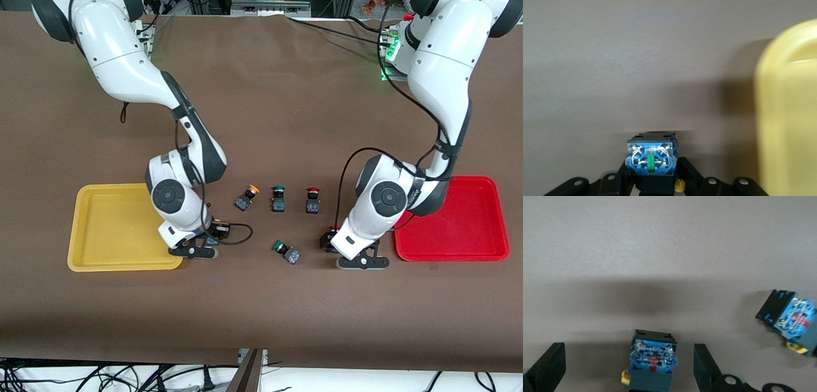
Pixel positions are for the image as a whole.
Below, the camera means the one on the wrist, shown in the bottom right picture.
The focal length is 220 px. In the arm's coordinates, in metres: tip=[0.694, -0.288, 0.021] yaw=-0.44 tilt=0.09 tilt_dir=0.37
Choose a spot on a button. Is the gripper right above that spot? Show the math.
Button: at (653, 359)
Going straight down, the gripper lands at: (630, 343)
Offset right in the image ≈ 0.018 m
Offset up in the image ≈ -0.010 m
Image right, in the arm's axes = (cos(yaw), sin(yaw)) = (cos(-0.44), sin(-0.44)) = (0.905, -0.426)
Image up, in the arm's axes = (-sin(yaw), cos(yaw)) = (0.426, 0.905)
Move = offset right × image right + offset up × image up = 0.018 × (0.905, -0.426) + (-0.010) × (0.426, 0.905) = (0.012, -0.017) m
Target = tip + move = (0.694, -0.288) + (0.012, -0.017) = (0.706, -0.305) m
Length of the move = √(0.012² + (-0.017)²) = 0.021 m
Lined up (within 0.02 m)? 0.021 ≥ 0.02, so no
